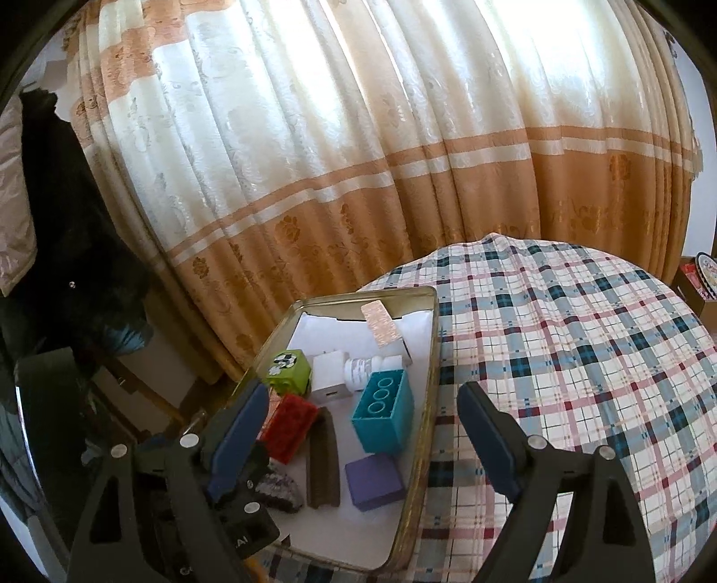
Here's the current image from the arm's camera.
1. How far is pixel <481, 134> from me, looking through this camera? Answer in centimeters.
~44.5 centimeters.
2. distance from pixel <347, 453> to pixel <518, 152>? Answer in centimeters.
~57.9 centimeters.
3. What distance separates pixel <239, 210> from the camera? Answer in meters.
~0.698 meters.
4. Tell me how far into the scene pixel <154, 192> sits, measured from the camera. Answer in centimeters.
~67.6 centimeters.
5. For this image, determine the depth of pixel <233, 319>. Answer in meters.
~0.964 meters.
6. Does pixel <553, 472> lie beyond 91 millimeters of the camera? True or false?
False.
